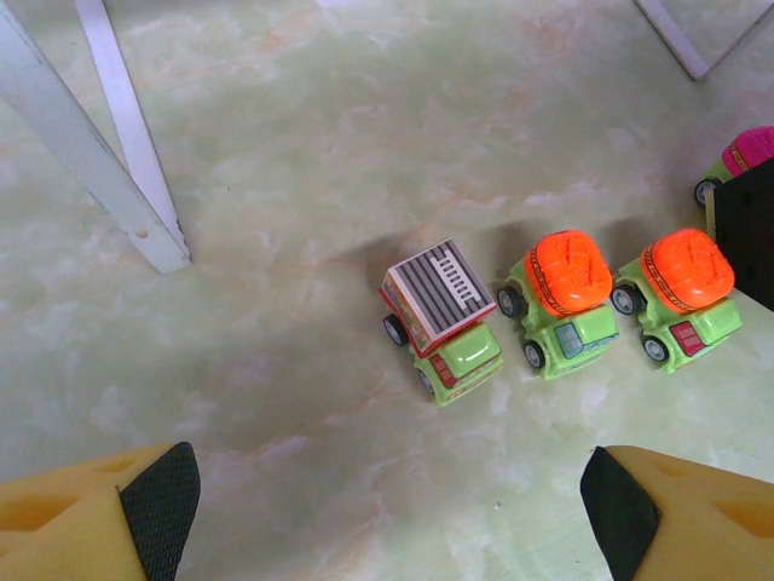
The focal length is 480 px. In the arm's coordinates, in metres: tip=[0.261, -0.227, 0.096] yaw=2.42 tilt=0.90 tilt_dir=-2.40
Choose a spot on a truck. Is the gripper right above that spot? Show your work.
Truck: pixel (439, 303)
Where the gripper would land: (363, 456)
Gap right in the picture ≈ 0.021 m
Gap up in the picture ≈ 0.046 m
Picture right, in the arm's axes = (cos(yaw), sin(yaw)) = (cos(2.42), sin(2.42)) = (-0.751, 0.661)
Picture up, in the arm's axes = (-sin(yaw), cos(yaw)) = (-0.661, -0.751)
Move = gap right * picture right + gap up * picture up = 0.021 * (-0.751, 0.661) + 0.046 * (-0.661, -0.751) = (-0.046, -0.021) m
Target = tip + move = (0.261, -0.227) + (-0.046, -0.021) = (0.215, -0.248) m
Distance to move = sqrt((-0.046)^2 + (-0.021)^2) = 0.051 m
Lined up (within 0.02 m)? 0.051 >= 0.02, so no
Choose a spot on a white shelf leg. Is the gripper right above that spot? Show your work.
White shelf leg: pixel (33, 90)
Where the gripper would land: (363, 456)
Gap right in the picture ≈ -0.077 m
Gap up in the picture ≈ 0.066 m
Picture right, in the arm's axes = (cos(yaw), sin(yaw)) = (cos(2.42), sin(2.42)) = (-0.751, 0.661)
Picture up, in the arm's axes = (-sin(yaw), cos(yaw)) = (-0.661, -0.751)
Move = gap right * picture right + gap up * picture up = -0.077 * (-0.751, 0.661) + 0.066 * (-0.661, -0.751) = (0.014, -0.100) m
Target = tip + move = (0.261, -0.227) + (0.014, -0.100) = (0.275, -0.327) m
Distance to move = sqrt(0.014^2 + (-0.100)^2) = 0.101 m
Lined up (within 0.02 m)? 0.101 >= 0.02, so no
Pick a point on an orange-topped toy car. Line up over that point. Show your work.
Orange-topped toy car: pixel (679, 285)
Where the gripper would land: (363, 456)
Gap right in the picture ≈ 0.111 m
Gap up in the picture ≈ 0.059 m
Picture right, in the arm's axes = (cos(yaw), sin(yaw)) = (cos(2.42), sin(2.42)) = (-0.751, 0.661)
Picture up, in the arm's axes = (-sin(yaw), cos(yaw)) = (-0.661, -0.751)
Move = gap right * picture right + gap up * picture up = 0.111 * (-0.751, 0.661) + 0.059 * (-0.661, -0.751) = (-0.122, 0.029) m
Target = tip + move = (0.261, -0.227) + (-0.122, 0.029) = (0.139, -0.198) m
Distance to move = sqrt((-0.122)^2 + 0.029^2) = 0.125 m
Already lined up (within 0.02 m)? 0.125 >= 0.02, so no
